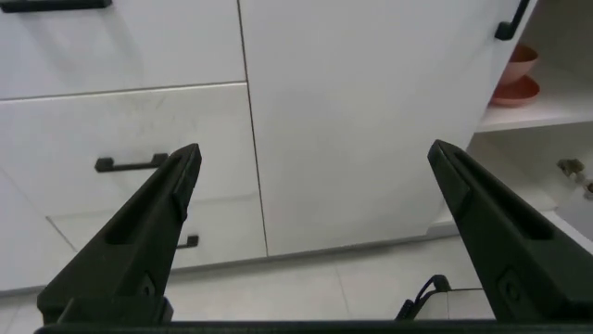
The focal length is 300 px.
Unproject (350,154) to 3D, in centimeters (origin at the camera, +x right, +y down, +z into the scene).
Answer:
(9.2, -2.8, 50.6)

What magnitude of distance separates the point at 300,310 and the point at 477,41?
24.75 inches

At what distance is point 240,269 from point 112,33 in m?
0.59

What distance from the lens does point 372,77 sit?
418 mm

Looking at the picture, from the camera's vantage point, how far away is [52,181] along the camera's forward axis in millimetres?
473

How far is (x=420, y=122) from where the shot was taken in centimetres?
49.2

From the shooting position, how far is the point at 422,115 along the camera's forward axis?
0.48m

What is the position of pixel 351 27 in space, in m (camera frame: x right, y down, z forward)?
(0.069, -0.176, 0.371)

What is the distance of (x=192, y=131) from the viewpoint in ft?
1.45

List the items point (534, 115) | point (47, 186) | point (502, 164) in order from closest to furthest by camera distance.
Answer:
point (47, 186) < point (534, 115) < point (502, 164)

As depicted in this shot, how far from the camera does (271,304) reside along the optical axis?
28.15 inches

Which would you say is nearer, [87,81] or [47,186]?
[87,81]

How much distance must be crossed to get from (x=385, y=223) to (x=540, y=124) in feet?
1.16

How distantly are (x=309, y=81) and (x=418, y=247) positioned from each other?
2.035 ft

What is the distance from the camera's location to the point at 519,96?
603 millimetres

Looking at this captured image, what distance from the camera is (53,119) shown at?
40.6 cm

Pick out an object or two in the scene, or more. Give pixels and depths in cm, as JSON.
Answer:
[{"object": "floor", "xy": [306, 297], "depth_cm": 72.9}]

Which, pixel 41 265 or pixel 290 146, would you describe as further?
pixel 41 265
